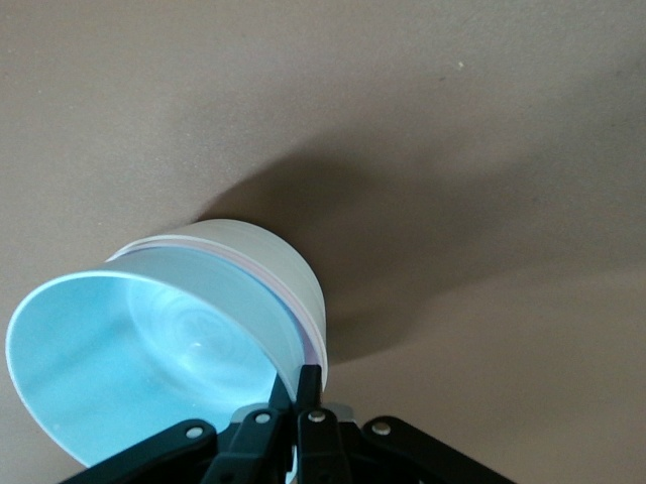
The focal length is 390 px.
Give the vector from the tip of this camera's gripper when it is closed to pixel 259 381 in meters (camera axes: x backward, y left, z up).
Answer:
(-0.024, 0.021, -0.007)

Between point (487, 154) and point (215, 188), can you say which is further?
point (215, 188)

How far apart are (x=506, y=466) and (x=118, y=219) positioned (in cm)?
28.1

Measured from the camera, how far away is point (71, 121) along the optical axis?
0.200 metres

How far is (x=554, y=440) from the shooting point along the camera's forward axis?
0.227m

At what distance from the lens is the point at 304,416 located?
0.117 metres

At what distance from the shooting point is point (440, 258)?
0.630 ft

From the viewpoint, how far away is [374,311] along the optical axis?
21.5 cm

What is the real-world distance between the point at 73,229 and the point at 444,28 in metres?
0.226

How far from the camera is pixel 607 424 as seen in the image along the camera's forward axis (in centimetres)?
21.4

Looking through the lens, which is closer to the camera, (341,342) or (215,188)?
(215,188)

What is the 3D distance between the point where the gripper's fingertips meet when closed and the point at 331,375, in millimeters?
83

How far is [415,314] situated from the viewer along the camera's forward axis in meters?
0.211

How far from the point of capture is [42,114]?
7.91 inches

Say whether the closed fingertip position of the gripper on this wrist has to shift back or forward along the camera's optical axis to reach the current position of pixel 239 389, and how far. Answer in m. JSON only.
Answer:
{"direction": "forward", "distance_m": 0.027}

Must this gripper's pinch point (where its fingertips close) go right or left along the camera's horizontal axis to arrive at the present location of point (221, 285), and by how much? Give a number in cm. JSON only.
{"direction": "left", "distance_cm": 2.5}

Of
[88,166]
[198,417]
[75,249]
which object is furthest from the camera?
[75,249]

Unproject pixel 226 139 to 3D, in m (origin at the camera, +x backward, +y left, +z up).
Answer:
(-0.188, 0.048, 0.050)

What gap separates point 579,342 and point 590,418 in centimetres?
5.5

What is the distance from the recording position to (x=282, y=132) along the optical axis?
0.594 ft

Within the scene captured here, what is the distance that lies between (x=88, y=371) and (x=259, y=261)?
0.092 meters

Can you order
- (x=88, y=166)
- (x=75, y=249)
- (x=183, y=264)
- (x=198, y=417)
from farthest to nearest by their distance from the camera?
1. (x=75, y=249)
2. (x=88, y=166)
3. (x=198, y=417)
4. (x=183, y=264)

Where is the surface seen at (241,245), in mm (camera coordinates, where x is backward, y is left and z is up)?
(-162, 35, -1)

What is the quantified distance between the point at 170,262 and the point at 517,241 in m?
0.150

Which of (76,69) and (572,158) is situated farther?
(76,69)

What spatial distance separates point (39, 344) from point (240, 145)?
118 millimetres

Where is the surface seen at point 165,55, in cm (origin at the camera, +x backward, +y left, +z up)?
(-17.6, 7.3, 8.5)
